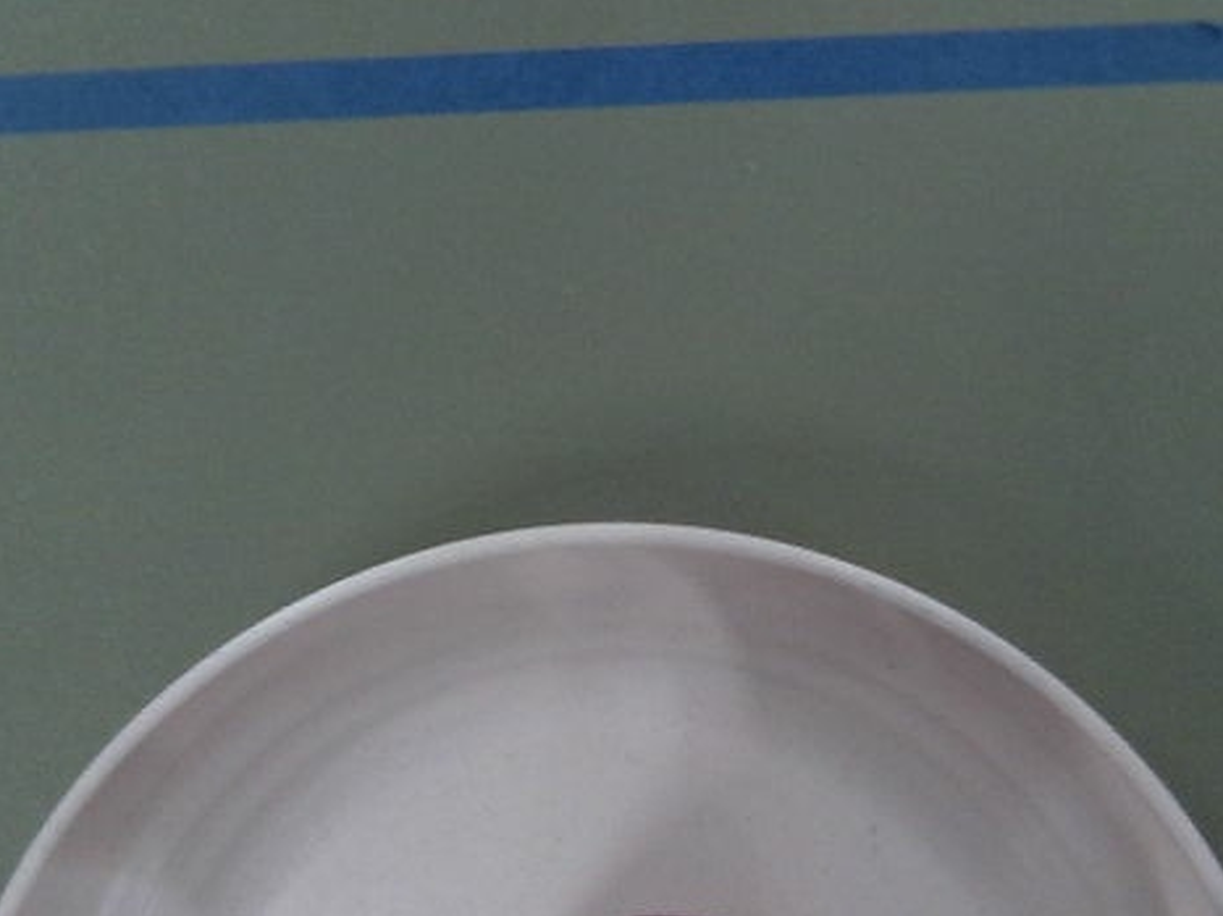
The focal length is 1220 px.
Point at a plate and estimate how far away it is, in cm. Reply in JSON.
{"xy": [507, 741], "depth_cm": 19.9}
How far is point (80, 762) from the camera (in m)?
0.208
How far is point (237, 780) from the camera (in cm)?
19.2
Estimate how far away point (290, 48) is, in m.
0.205
